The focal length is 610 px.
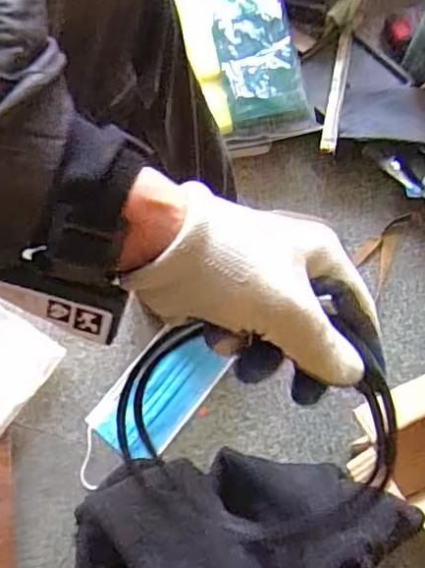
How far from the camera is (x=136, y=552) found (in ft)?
1.849

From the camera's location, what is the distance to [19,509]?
674 mm

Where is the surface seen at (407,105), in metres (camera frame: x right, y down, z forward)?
(0.242, -0.221, 0.759)

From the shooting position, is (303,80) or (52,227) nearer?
(52,227)

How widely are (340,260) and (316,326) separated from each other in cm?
4.1

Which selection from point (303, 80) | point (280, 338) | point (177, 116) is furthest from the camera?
point (303, 80)

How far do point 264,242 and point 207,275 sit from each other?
0.034 meters

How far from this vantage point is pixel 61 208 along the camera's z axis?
0.273 metres

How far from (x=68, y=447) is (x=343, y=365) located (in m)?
0.467

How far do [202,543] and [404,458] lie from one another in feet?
0.941

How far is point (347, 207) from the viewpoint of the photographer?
0.768m

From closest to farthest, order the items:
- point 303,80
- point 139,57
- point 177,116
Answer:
point 139,57
point 177,116
point 303,80

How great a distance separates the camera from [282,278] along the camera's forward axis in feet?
0.946

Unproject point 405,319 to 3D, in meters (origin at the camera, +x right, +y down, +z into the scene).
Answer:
(0.231, 0.042, 0.746)

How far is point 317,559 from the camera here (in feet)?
1.602

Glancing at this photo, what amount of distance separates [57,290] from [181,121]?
259 mm

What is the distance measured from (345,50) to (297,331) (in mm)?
601

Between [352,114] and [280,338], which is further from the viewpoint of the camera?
[352,114]

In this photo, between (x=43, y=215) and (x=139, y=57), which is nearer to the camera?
(x=43, y=215)

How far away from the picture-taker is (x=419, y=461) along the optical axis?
28.00 inches

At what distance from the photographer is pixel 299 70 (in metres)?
0.754

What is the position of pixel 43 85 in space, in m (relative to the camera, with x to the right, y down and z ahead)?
(-0.071, -0.084, 0.253)

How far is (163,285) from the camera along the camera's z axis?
294mm
